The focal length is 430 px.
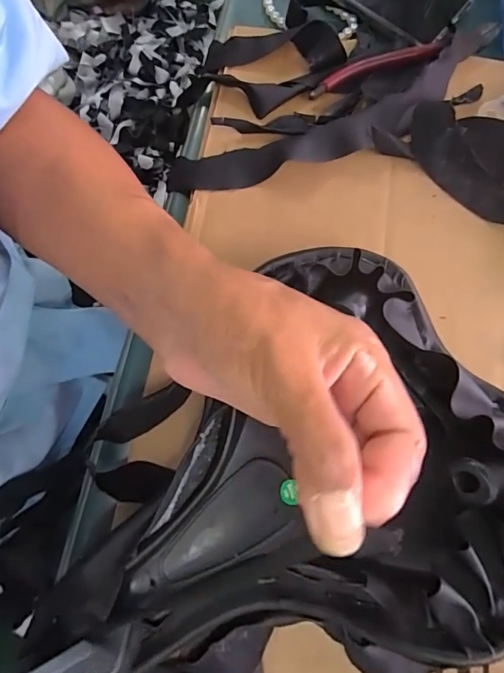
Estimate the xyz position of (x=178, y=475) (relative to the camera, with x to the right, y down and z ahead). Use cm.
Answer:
(-3.4, 5.9, 22.6)

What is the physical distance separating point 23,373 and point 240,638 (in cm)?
24.0

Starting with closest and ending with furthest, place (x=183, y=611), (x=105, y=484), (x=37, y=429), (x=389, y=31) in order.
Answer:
1. (x=183, y=611)
2. (x=105, y=484)
3. (x=389, y=31)
4. (x=37, y=429)

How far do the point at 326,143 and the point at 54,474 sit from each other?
13.92 inches

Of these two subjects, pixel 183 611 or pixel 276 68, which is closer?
pixel 183 611

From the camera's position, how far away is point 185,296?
17.2 cm

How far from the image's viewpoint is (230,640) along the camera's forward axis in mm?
243

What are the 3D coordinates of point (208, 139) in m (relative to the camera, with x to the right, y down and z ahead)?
(-0.030, -0.138, 0.274)

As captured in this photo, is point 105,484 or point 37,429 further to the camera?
point 37,429

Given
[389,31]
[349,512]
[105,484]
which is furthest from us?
[389,31]

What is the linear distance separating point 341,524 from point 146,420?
14.6 cm

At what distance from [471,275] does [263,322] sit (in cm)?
18.7

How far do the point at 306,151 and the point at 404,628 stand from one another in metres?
0.24

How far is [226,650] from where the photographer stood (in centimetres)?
24.3

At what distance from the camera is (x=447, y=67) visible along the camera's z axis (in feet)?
0.88

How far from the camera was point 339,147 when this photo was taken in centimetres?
26.3

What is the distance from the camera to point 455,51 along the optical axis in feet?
0.87

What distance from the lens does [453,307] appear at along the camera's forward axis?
28.1 cm

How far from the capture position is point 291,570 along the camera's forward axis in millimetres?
212

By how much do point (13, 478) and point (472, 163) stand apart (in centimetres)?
42.1

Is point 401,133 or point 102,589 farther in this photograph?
point 401,133

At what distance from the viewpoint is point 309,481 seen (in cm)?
14.1

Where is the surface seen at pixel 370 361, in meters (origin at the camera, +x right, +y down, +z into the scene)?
(0.044, 0.005, 0.167)
